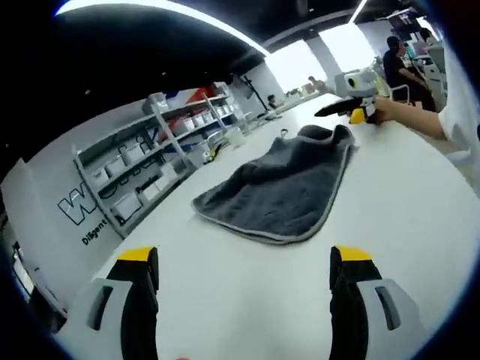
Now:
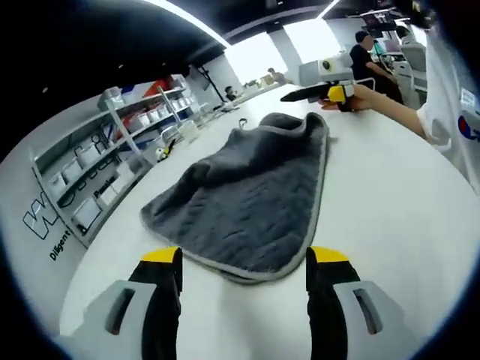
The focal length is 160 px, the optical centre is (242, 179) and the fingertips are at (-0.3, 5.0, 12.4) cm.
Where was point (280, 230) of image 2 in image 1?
[303, 210]
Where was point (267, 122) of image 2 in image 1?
[303, 133]
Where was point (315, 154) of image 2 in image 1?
[337, 160]
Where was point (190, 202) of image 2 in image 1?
[238, 194]
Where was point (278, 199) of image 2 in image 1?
[304, 191]
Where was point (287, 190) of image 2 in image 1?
[312, 185]
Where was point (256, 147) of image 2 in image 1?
[293, 153]
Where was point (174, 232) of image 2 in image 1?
[223, 215]
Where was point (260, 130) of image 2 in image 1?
[297, 140]
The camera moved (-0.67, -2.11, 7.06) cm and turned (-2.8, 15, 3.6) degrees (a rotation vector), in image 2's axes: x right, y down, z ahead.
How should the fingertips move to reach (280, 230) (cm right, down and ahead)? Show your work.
Same point in image 1: (303, 210)
Lens distortion: small
With the camera's turn undone = (303, 210) rotated by (2.8, -15, -3.6) degrees = (260, 198)
Parallax in y = 198 - 230 = -32 px
Pixels from centre = 198 - 179 = 19 px
Depth = (focal length × move down - pixels from centre × move ahead) / parallax = (160 × (-2.11) - 19 × 7.06) / (-32) = (-337.6 - 134.14) / (-32) = -471.74 / (-32) = 14.7 cm
Right of the camera ≈ 3.7 cm
Down from the camera ≈ 5.0 cm
Offset = (right, down, depth) - fingertips = (3.7, 5.0, 14.7) - (-0.3, 5.0, 12.4) = (4.0, 0.0, 2.3) cm
Is that point where the fingertips would close? no
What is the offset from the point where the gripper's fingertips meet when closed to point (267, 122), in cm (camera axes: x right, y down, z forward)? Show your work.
Same point in image 1: (303, 133)
Lens distortion: too large to triangulate
Depth ≈ 31.0 cm
Right of the camera ≈ 5.0 cm
Down from the camera ≈ -11.6 cm
Offset = (right, down, depth) - fingertips = (5.0, -11.6, 31.0) - (-0.3, 5.0, 12.4) = (5.3, -16.6, 18.6) cm
Is that point where the fingertips would close? no
